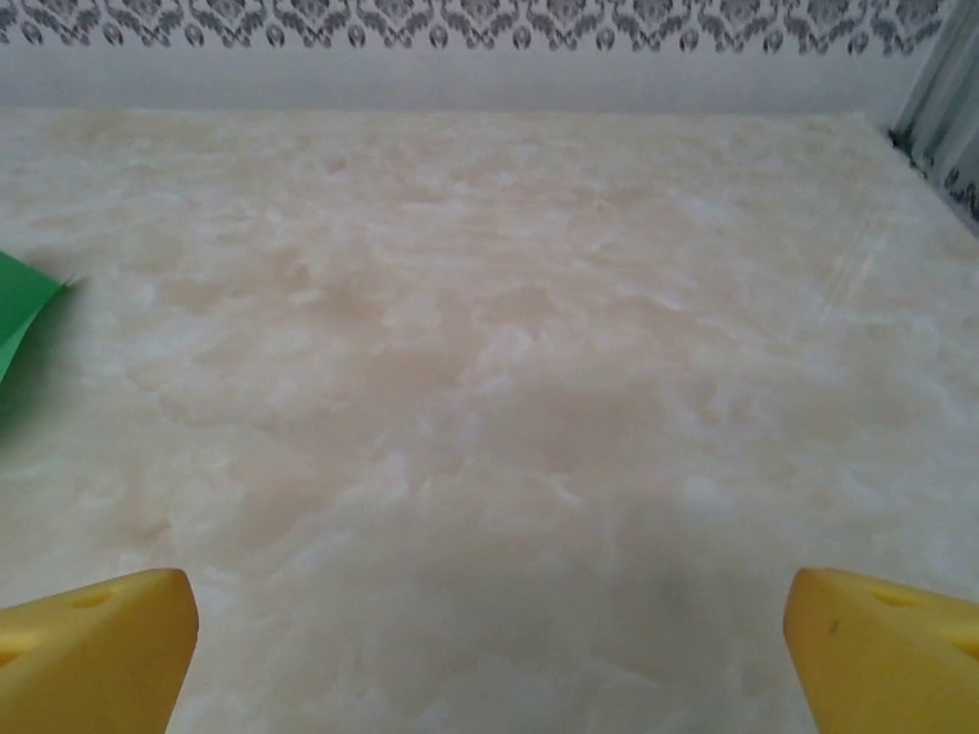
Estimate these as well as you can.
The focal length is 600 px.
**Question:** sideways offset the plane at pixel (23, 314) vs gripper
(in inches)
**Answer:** Something like 8.5 inches to the left.

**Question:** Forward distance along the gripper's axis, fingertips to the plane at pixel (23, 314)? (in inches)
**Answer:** Estimated 7.5 inches.

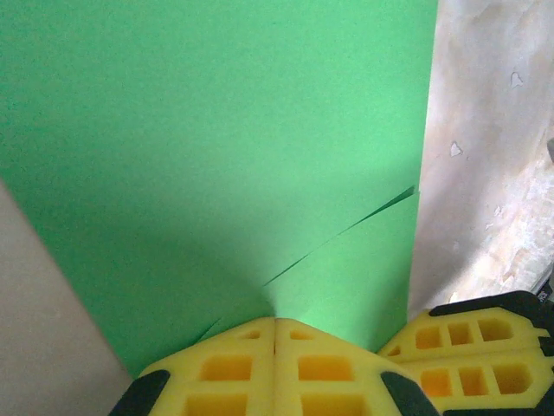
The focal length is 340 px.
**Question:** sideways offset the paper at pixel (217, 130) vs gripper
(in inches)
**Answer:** Something like 0.4 inches to the left.

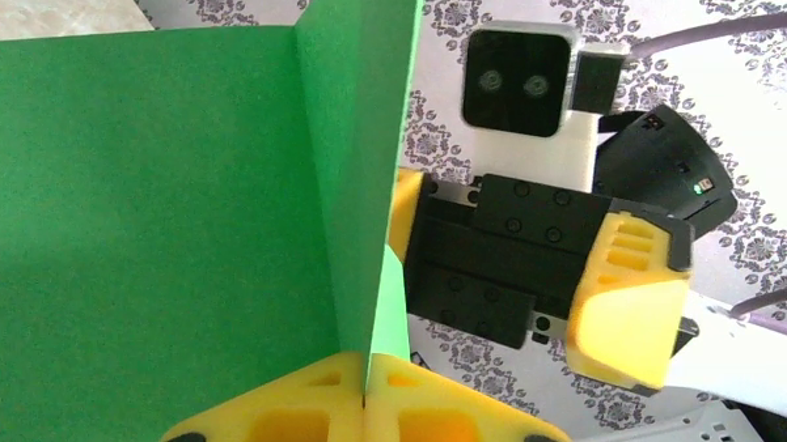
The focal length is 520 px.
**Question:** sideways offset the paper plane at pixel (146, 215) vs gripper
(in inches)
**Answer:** Something like 2.4 inches to the left.

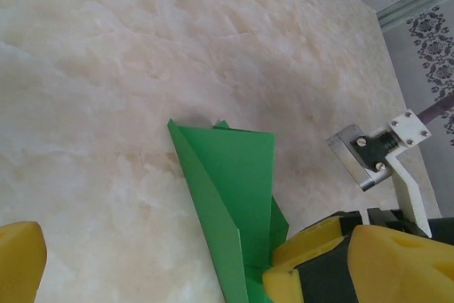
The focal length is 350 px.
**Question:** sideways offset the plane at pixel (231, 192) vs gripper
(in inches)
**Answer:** Something like 1.0 inches to the right.

